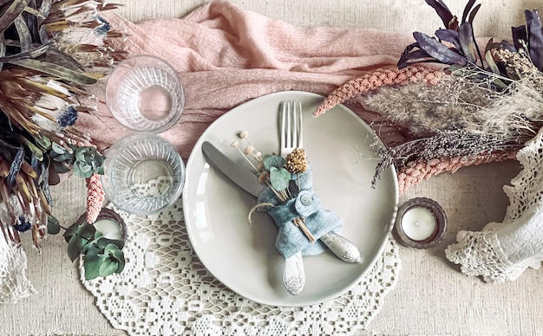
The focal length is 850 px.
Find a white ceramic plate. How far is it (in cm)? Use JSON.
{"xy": [330, 183], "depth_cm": 92.3}
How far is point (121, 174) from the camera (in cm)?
92.2
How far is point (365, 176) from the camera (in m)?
0.921
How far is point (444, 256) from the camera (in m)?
0.928
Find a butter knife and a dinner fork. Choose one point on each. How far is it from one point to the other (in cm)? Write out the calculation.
Butter knife: pixel (258, 188), depth ≈ 90.6 cm
Dinner fork: pixel (287, 148), depth ≈ 91.9 cm
Difference in the image plane ≈ 5.3 cm
Depth difference = 91.9 − 90.6 = 1.3 cm
Straight-line distance = √(difference in the image plane² + depth difference²) = √(5.3² + 1.3²) = 5.5 cm
